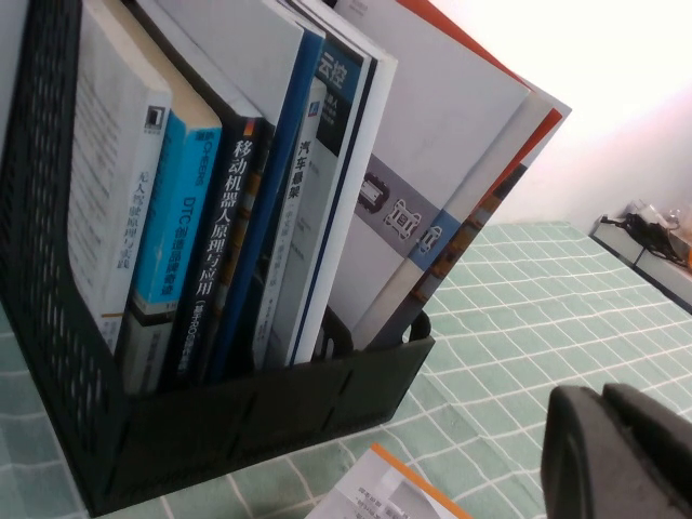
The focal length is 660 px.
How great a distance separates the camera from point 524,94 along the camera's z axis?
42.9 cm

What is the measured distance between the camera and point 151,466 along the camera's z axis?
38.9 cm

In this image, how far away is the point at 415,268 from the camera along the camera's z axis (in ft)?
1.608

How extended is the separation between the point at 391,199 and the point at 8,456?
1.013 ft

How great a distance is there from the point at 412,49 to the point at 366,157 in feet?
0.579

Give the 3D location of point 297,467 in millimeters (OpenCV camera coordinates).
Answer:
(-37, 147, 480)

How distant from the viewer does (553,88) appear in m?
0.928

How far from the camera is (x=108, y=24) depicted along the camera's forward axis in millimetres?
362

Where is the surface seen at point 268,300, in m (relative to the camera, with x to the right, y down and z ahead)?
(-0.050, 0.021, 0.414)

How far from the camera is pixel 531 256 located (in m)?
1.000

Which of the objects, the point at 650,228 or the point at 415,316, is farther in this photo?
the point at 650,228

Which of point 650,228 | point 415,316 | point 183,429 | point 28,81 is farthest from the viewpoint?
point 650,228

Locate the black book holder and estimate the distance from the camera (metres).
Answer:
(249, 421), 0.425 metres

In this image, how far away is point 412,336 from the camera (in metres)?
0.537

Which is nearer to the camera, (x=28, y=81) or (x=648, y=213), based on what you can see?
(x=28, y=81)

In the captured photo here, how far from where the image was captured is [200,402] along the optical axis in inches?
14.92

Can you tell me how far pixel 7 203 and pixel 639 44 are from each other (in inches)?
34.85

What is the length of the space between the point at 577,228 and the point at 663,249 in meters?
0.171
